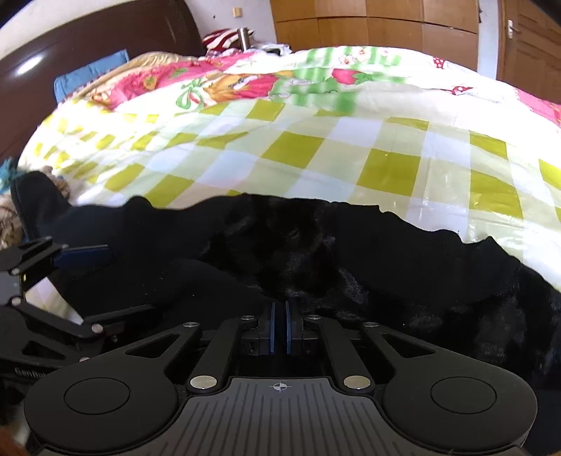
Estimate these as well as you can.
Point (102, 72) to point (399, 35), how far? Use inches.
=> 72.2
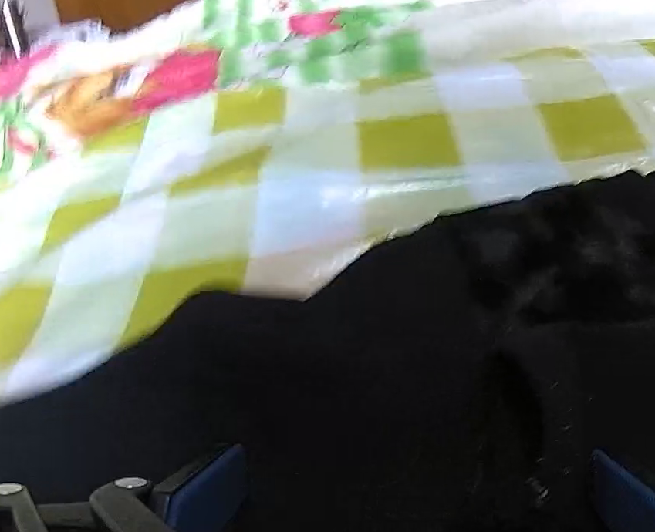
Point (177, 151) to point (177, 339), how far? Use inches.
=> 9.2
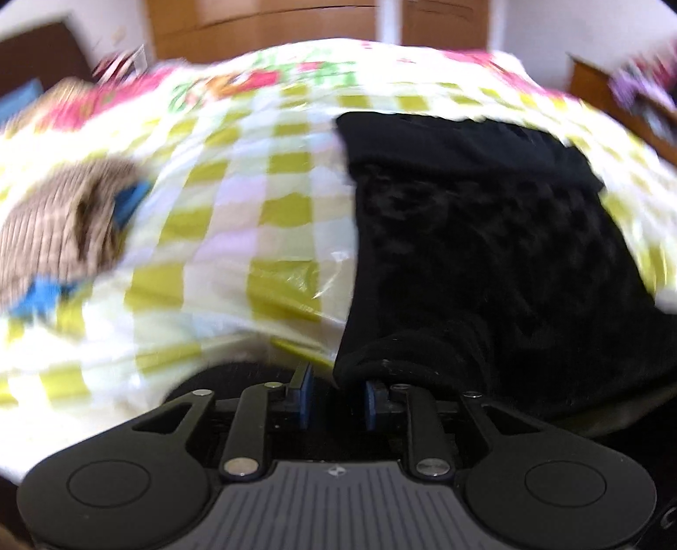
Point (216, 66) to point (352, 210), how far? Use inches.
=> 37.7
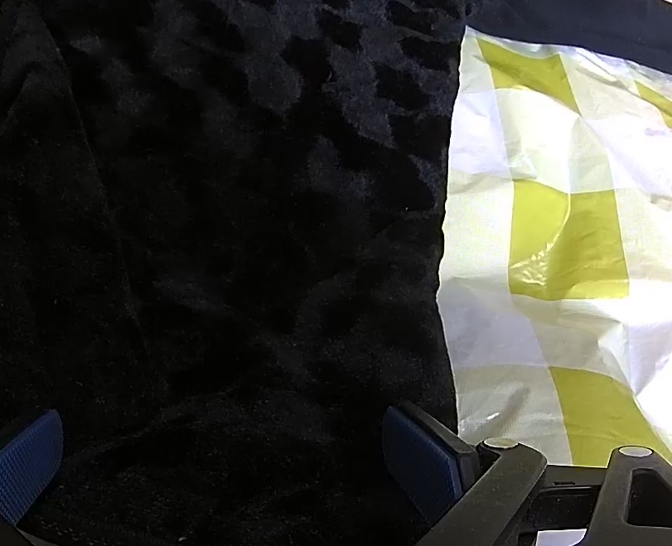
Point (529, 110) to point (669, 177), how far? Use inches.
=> 3.2
